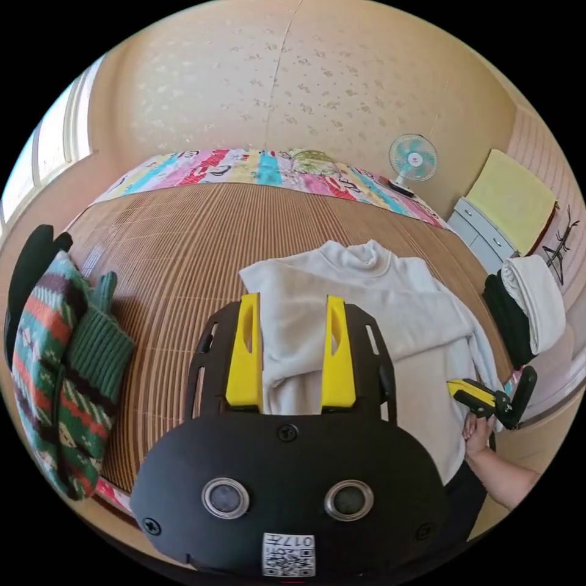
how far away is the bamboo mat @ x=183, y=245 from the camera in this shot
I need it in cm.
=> 35.2
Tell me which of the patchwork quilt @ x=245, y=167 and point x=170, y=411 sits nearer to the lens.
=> point x=170, y=411
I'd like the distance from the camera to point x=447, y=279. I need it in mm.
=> 505
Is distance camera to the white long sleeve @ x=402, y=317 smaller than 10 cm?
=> No
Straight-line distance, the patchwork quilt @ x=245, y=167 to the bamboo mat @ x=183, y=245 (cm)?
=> 73.0
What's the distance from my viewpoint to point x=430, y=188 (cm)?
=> 136.9
